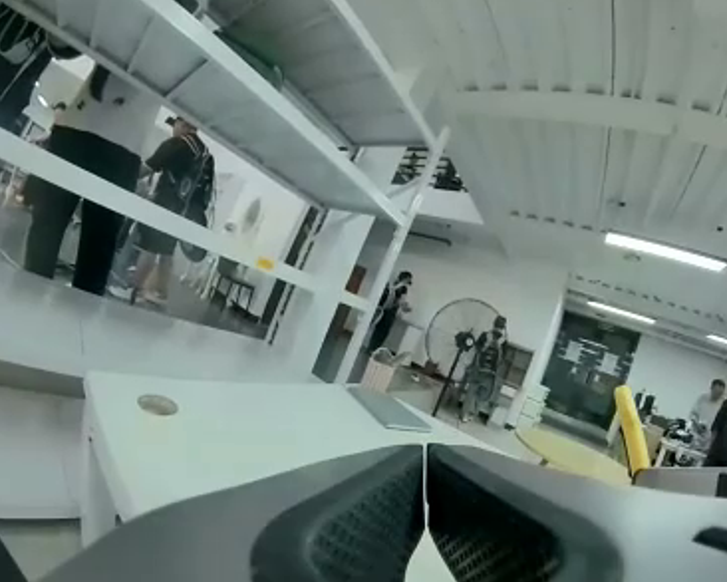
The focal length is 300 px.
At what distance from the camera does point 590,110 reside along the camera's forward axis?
60.64 inches

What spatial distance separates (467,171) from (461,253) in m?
2.259

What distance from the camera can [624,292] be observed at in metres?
3.989

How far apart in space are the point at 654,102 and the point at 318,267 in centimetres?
244.4

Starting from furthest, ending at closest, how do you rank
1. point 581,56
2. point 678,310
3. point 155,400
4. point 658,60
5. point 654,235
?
1. point 678,310
2. point 654,235
3. point 581,56
4. point 658,60
5. point 155,400

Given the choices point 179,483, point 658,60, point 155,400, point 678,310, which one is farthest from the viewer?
point 678,310

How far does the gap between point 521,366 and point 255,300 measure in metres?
4.022

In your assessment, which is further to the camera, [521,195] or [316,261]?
[521,195]

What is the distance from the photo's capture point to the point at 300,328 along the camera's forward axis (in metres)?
1.704

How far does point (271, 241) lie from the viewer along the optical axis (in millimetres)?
4230

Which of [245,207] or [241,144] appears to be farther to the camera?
[245,207]

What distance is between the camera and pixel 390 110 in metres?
1.303

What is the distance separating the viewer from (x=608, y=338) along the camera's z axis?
13.563ft

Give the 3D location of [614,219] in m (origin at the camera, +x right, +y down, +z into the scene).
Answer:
(2.803, -0.865, 2.643)

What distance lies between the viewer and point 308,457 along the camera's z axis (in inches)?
16.84

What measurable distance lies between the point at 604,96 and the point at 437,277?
388.9 cm

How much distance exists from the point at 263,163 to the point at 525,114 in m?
1.881

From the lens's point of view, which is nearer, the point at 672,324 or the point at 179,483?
the point at 179,483

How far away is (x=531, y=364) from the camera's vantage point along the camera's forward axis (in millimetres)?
4149

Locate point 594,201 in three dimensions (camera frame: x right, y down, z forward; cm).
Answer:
(243.7, -101.1, 257.9)

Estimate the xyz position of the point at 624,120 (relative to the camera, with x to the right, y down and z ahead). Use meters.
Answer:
(1.674, -1.194, 1.391)

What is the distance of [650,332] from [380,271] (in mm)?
5621

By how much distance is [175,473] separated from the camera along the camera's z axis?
0.925 ft
